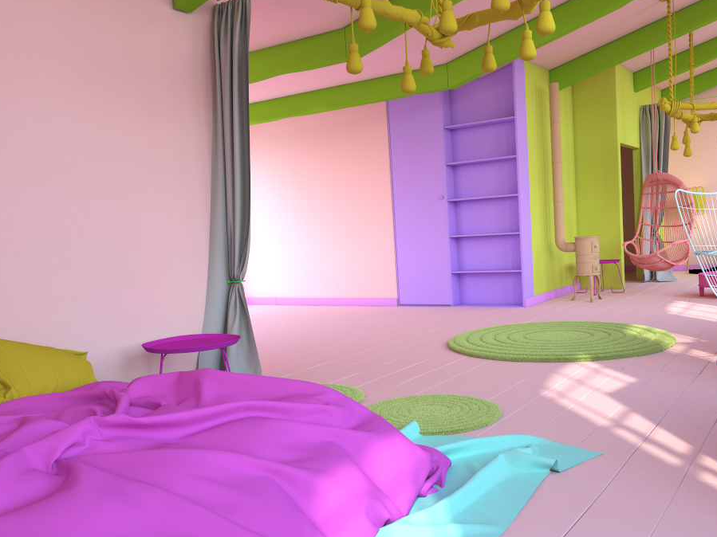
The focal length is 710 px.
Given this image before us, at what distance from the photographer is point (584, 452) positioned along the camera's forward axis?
3.19 m

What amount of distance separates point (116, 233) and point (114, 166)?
421 millimetres

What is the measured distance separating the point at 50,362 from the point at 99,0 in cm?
229

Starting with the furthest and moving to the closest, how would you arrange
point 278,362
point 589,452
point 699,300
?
1. point 699,300
2. point 278,362
3. point 589,452

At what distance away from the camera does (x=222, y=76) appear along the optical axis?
5.07m

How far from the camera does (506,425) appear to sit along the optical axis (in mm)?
3689

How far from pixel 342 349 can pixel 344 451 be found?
12.6ft

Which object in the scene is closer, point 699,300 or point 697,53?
point 699,300

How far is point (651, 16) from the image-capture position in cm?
854

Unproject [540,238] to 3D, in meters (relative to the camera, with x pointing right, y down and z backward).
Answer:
(2.37, -0.39, -9.20)

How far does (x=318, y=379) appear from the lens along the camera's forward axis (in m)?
5.17

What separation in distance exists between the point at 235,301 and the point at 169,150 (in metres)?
1.16

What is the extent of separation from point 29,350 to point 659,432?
3146mm

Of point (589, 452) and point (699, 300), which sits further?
point (699, 300)

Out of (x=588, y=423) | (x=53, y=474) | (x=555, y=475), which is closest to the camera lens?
(x=53, y=474)

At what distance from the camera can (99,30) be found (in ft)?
14.5

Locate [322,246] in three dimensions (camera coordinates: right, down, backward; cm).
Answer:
(-53, -32, -1043)

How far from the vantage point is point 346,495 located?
232cm

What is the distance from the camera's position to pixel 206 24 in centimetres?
516

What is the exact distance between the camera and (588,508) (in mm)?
2581

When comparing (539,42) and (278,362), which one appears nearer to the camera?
(278,362)

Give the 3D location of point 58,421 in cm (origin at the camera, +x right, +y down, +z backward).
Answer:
(-112, 57, -265)

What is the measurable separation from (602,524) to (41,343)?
315cm
